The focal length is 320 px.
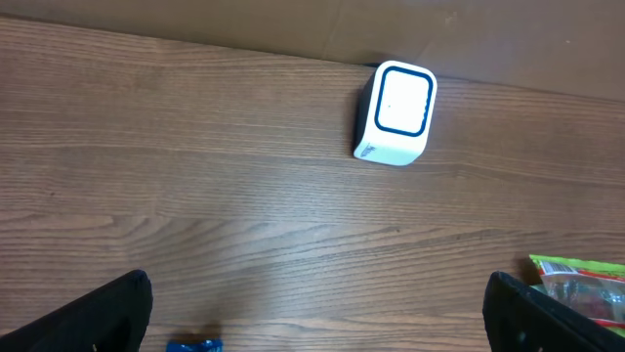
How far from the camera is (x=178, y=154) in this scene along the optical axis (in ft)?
1.366

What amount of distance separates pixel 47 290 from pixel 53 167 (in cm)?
14.3

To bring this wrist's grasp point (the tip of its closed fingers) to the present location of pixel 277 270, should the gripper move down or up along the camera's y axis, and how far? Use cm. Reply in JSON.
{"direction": "down", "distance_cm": 8.6}

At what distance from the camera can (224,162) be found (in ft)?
1.400

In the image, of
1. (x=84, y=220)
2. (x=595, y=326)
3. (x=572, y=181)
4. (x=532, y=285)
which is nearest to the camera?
(x=595, y=326)

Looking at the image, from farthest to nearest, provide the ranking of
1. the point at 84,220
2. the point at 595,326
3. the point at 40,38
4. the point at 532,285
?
the point at 532,285
the point at 40,38
the point at 84,220
the point at 595,326

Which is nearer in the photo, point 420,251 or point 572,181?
point 420,251

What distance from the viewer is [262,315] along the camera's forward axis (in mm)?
391

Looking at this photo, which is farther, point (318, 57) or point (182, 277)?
point (318, 57)

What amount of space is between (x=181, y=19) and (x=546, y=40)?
1.698ft

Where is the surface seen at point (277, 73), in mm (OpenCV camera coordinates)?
(-54, -154, 475)

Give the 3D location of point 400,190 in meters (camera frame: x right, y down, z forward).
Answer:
(0.129, 0.020, 0.472)

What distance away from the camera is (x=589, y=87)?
0.572m

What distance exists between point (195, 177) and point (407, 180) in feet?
0.991

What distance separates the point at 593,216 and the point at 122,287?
0.696m

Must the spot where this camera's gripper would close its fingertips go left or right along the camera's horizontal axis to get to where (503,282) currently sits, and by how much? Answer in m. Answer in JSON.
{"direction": "right", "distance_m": 0.052}

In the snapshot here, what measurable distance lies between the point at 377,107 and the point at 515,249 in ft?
1.037

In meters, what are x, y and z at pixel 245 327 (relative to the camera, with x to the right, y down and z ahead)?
(-0.083, 0.183, 0.384)

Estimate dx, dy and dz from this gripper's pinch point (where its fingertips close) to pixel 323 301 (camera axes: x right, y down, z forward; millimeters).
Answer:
(14, 128, 315)

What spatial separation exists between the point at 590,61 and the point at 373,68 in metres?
0.342

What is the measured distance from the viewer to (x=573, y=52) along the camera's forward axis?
1.569ft

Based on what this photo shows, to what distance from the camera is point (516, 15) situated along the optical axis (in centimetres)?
41.0

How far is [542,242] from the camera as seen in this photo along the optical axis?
1.646ft

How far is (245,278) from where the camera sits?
1.304 feet

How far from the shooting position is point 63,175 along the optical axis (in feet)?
1.253

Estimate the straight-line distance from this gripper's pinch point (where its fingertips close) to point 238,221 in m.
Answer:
0.332

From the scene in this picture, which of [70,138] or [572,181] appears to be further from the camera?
[572,181]
